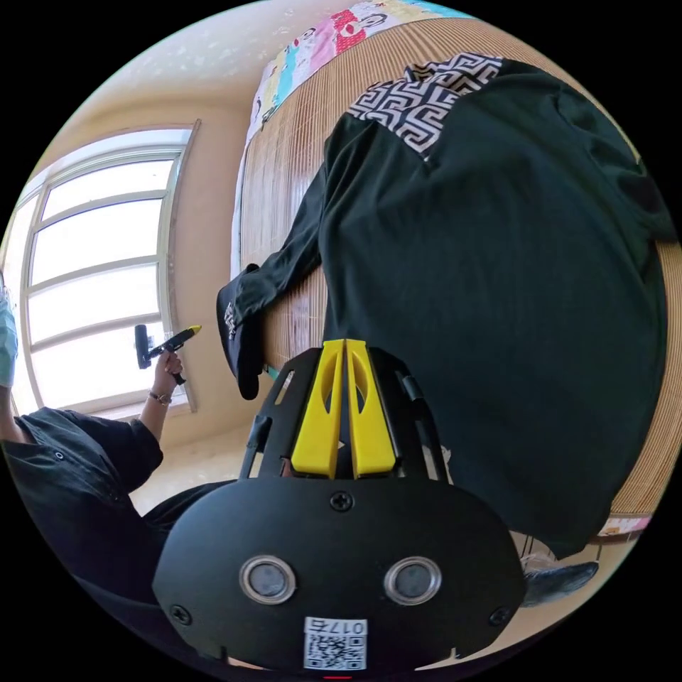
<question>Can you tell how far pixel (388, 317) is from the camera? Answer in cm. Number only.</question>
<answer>20.3</answer>
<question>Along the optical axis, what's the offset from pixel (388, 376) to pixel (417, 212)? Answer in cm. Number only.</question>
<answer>6.1</answer>
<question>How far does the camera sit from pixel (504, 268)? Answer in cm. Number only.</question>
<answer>11.7</answer>
